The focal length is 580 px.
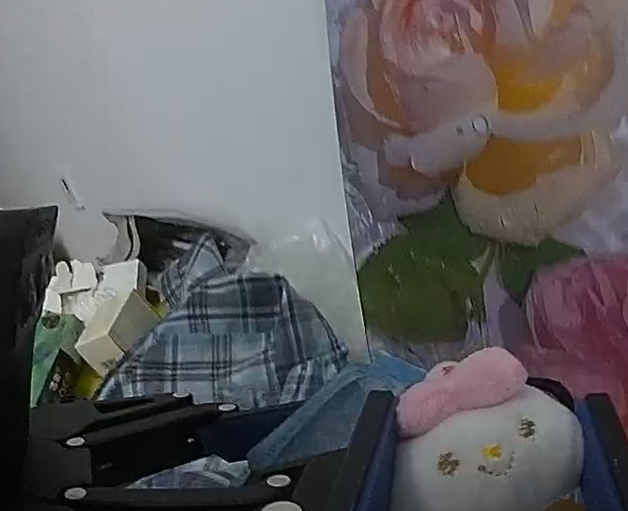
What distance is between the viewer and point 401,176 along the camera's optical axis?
0.310 metres

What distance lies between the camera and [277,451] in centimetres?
20.4

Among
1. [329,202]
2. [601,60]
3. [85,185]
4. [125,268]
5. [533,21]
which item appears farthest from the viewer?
[85,185]

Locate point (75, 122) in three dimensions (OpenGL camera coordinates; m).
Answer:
(-0.388, 0.201, -0.844)

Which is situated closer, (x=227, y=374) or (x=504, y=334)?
(x=504, y=334)

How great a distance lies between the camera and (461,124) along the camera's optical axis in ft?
0.876

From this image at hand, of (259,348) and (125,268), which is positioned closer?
(259,348)

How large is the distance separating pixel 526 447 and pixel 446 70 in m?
0.211

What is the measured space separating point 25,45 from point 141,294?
62.1 centimetres

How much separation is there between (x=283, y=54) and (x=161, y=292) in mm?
267

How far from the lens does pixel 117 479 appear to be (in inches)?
7.47

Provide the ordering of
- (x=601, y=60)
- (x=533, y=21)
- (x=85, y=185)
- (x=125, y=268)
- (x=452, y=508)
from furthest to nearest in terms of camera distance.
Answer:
(x=85, y=185) → (x=125, y=268) → (x=533, y=21) → (x=601, y=60) → (x=452, y=508)

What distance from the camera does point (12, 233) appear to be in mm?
119

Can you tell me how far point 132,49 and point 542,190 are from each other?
52.1 cm

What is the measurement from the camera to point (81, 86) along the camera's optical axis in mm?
764

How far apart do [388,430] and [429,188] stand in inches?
8.11

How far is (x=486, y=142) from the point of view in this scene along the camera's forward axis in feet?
0.847

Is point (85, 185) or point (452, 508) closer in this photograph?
point (452, 508)

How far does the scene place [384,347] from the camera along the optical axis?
0.362 meters

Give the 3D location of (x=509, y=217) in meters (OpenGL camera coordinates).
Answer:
(0.091, 0.018, -0.259)

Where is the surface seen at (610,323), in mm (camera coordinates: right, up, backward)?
(128, -30, -227)

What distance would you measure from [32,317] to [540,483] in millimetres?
135

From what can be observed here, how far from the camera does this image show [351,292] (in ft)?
1.614
